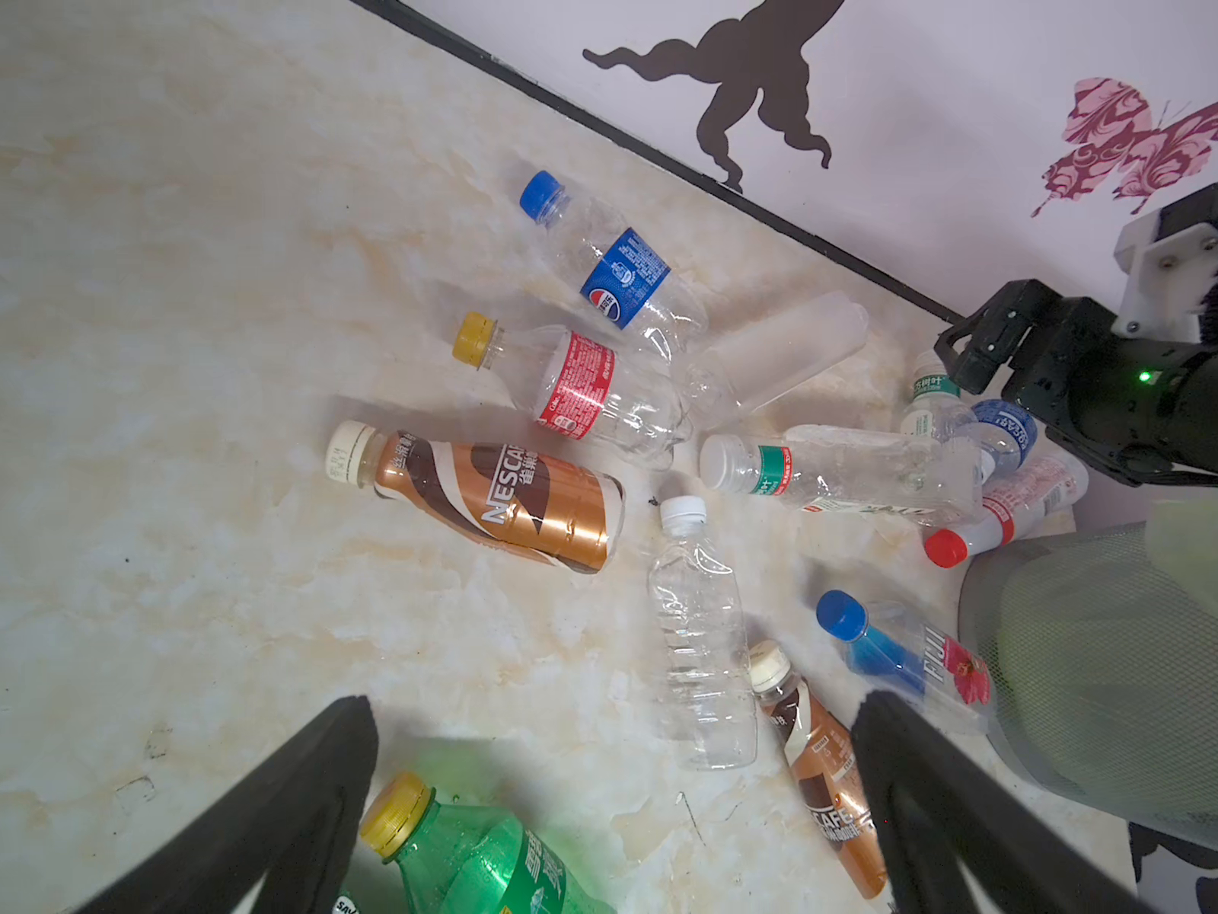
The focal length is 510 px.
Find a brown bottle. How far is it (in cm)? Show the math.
Pixel: (534, 506)
Edge pixels: (331, 442), (615, 531)
Apparent size = sqrt((615 - 331)^2 + (531 - 442)^2) = 298 px
True size ≈ 16.1 cm
Depth = focal length * true size / apparent size = 510 * 16.1 / 298 = 27.6 cm
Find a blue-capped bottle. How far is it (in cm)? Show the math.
Pixel: (595, 245)
Edge pixels: (528, 183), (689, 345)
Apparent size = sqrt((689 - 528)^2 + (345 - 183)^2) = 228 px
True size ≈ 15.4 cm
Depth = focal length * true size / apparent size = 510 * 15.4 / 228 = 34.4 cm
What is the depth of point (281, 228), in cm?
31.7
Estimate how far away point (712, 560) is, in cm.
34.9
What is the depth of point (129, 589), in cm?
24.6
